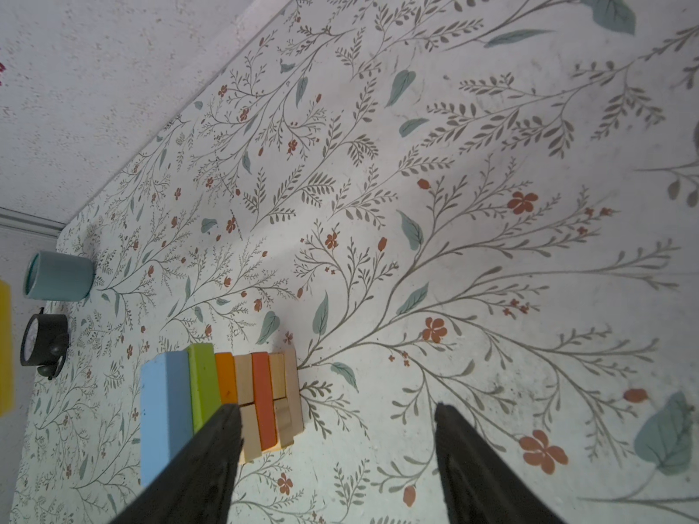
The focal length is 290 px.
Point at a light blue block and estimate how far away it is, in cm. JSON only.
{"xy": [164, 374], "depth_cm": 16.6}
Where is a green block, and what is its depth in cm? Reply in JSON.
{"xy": [205, 395], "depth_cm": 17.3}
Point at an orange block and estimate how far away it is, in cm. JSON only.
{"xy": [263, 399], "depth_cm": 20.7}
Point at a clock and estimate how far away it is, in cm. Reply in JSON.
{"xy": [45, 344], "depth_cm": 51.1}
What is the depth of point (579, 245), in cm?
15.8
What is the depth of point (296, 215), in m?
0.28
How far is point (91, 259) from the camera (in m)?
0.54
